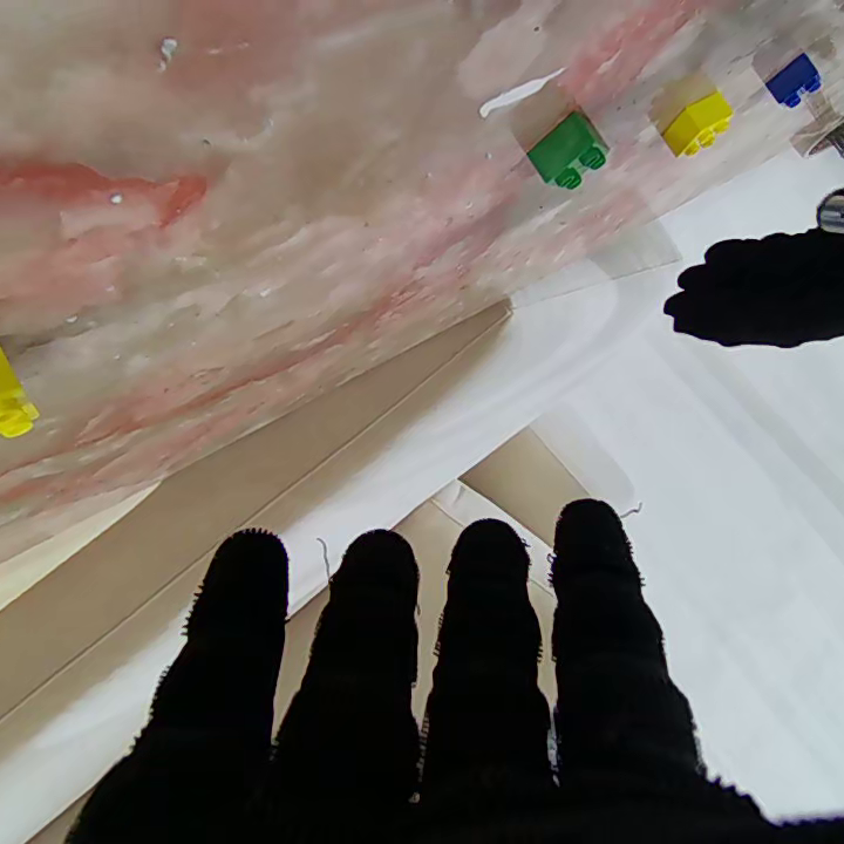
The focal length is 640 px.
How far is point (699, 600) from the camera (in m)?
0.619
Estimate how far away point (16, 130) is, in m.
0.142
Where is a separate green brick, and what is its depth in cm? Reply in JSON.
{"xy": [566, 154], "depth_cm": 31.8}
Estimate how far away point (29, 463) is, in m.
0.316
